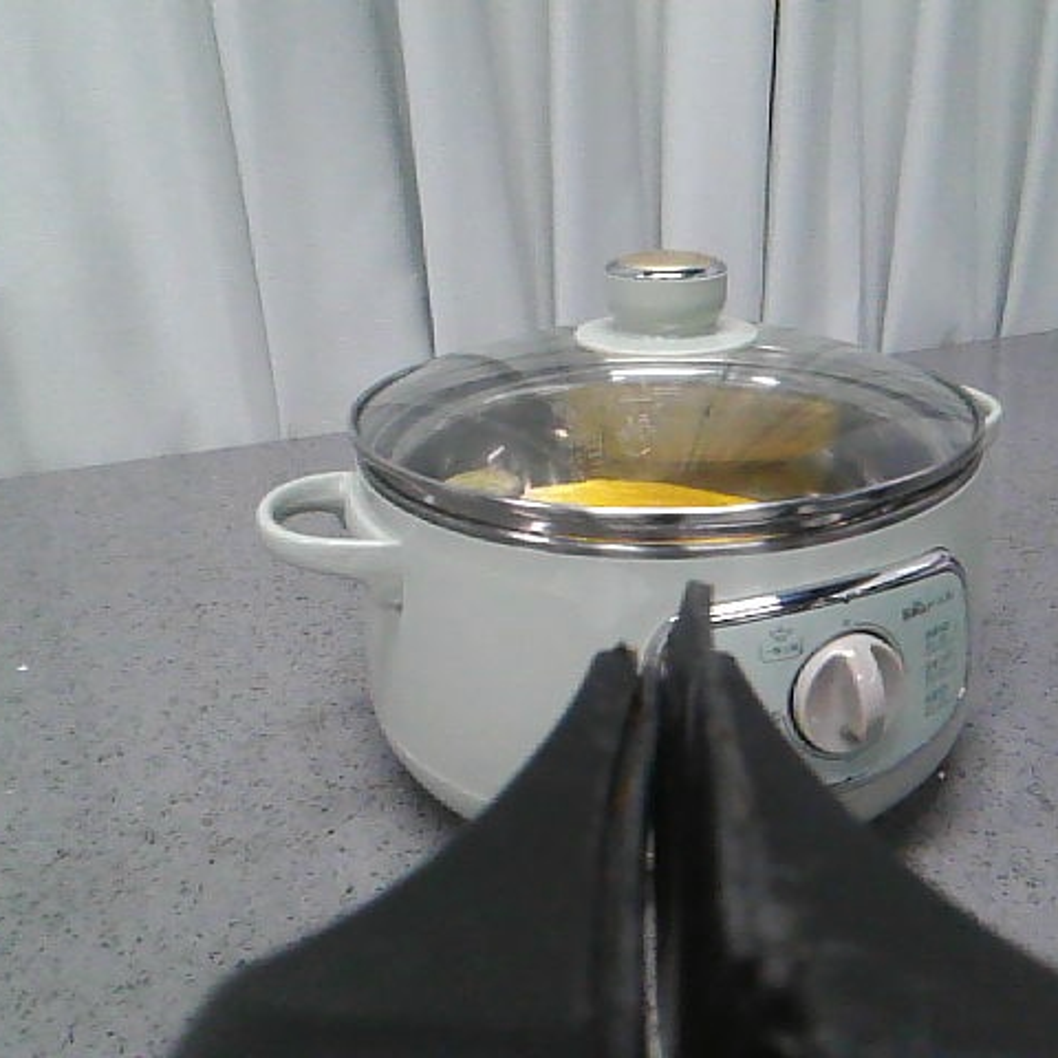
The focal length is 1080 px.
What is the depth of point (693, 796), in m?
0.100
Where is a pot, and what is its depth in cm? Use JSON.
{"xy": [534, 501], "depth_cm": 32.0}
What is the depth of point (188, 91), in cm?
69.1
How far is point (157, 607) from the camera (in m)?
0.567
